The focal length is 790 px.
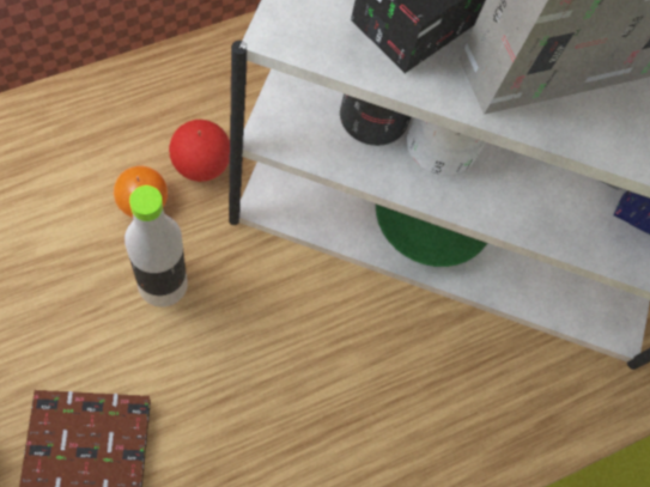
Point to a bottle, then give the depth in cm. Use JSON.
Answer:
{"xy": [156, 250], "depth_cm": 80.1}

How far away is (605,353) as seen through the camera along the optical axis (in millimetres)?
985

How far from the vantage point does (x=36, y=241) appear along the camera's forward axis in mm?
955

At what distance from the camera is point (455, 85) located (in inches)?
26.88

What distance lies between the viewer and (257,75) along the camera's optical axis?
1.086m

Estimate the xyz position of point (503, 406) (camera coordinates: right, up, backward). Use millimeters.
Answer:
(208, -190, -945)

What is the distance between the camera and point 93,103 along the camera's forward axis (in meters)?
1.040

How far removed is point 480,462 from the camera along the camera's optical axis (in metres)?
0.916

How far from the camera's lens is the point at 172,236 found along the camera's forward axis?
80.9 cm

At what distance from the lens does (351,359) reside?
3.101 ft

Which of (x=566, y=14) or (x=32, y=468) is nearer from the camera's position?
(x=566, y=14)

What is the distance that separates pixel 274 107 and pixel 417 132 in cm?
15.7

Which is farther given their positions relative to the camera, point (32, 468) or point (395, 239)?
point (395, 239)

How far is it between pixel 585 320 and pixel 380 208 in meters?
0.281

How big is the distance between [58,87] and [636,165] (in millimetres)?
730

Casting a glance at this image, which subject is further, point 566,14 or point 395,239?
point 395,239

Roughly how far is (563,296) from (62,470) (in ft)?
2.033

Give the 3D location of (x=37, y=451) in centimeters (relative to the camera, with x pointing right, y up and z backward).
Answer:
(-31.1, -22.6, -84.1)
